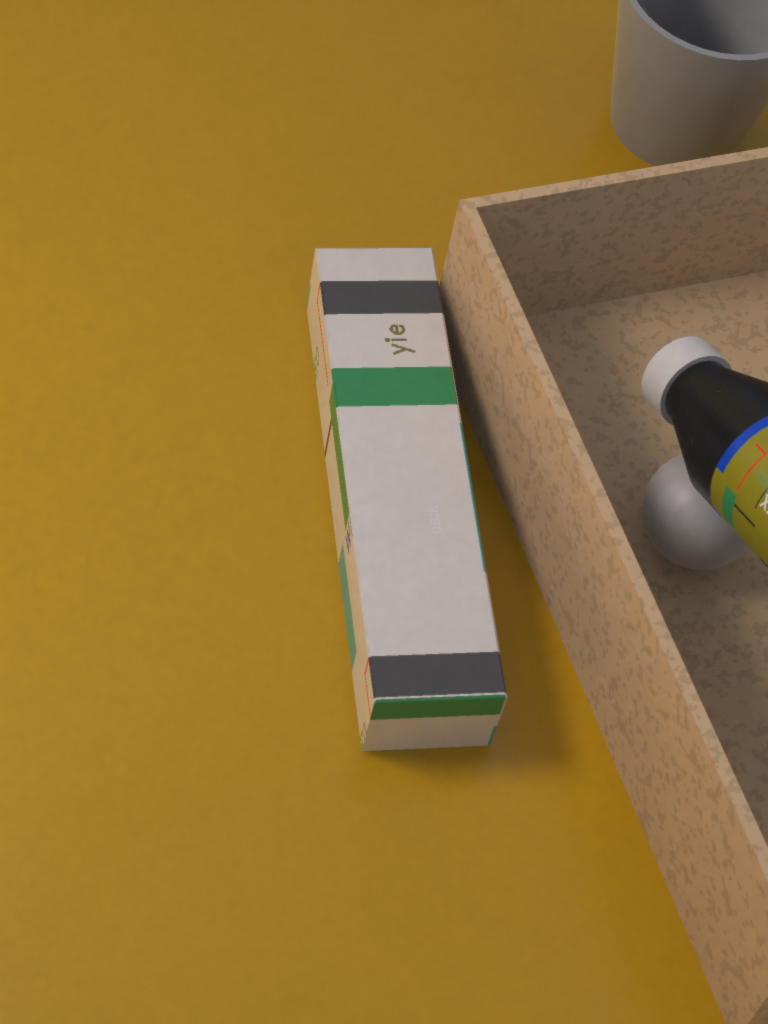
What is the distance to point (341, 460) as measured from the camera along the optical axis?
2.620 feet

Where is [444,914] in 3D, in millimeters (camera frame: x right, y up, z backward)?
(20, -132, -742)

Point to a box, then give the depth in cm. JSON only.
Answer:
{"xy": [402, 503], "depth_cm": 78.8}

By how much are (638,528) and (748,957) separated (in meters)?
0.19

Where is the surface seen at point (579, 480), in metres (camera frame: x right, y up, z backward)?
(0.066, 0.011, -0.760)

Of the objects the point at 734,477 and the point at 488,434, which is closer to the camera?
the point at 734,477

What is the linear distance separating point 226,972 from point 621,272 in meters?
0.32

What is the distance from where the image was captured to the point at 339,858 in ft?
2.46

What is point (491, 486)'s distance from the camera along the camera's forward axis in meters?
0.84

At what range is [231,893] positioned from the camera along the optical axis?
2.416 feet

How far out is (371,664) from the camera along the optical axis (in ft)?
2.46

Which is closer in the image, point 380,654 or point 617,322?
point 380,654

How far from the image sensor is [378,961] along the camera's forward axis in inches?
28.73

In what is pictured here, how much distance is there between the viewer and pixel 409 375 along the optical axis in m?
0.82

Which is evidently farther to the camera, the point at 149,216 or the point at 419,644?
the point at 149,216

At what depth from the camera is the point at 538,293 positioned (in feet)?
2.87

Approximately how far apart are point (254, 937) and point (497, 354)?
0.741 feet

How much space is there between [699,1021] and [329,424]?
0.817 feet
